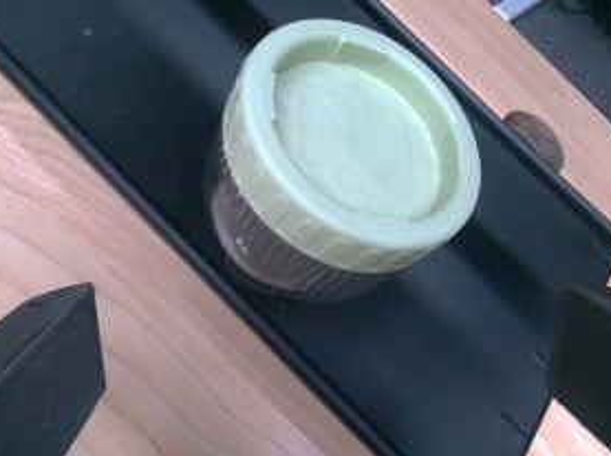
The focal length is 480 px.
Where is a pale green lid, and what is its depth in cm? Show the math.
Pixel: (349, 142)
Endpoints: (252, 51), (442, 241)
Size in the image = sqrt((442 - 252)^2 + (241 - 51)^2) = 269 px
True size ≈ 7.4 cm
Depth = focal length * true size / size in the image = 480 * 7.4 / 269 = 13.2 cm
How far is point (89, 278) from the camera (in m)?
0.18
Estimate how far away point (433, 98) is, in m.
0.16
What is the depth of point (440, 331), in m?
0.21
